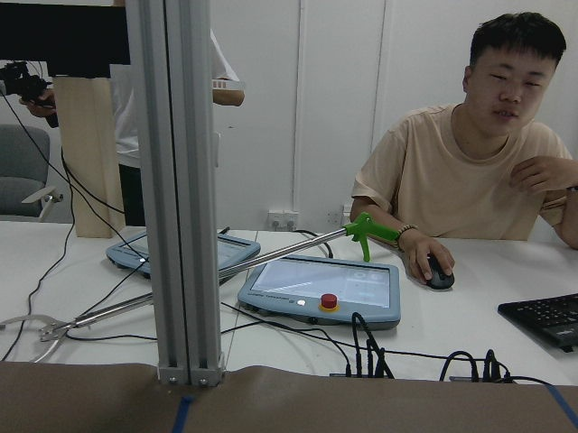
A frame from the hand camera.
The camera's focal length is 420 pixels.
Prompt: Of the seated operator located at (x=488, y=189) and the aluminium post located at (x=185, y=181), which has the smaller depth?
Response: the aluminium post

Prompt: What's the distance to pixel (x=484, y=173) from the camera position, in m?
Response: 1.071 m

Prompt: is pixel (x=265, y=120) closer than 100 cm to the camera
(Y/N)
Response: N

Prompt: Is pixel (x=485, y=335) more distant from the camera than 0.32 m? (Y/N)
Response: Y

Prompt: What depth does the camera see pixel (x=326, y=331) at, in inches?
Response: 28.7 in

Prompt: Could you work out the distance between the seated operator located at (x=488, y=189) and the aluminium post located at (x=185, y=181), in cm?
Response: 94.5 cm

